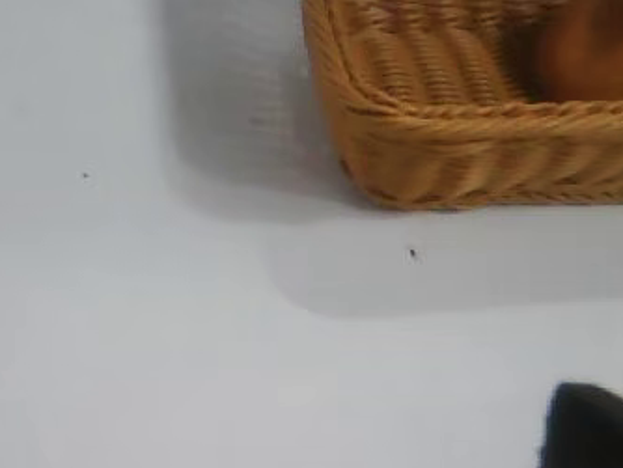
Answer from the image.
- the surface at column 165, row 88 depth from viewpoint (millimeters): 482
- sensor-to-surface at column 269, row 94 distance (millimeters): 489
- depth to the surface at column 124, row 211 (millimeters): 426
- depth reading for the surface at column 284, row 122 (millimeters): 477
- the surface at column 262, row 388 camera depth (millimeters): 380
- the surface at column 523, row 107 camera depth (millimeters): 384
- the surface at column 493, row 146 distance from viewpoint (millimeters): 390
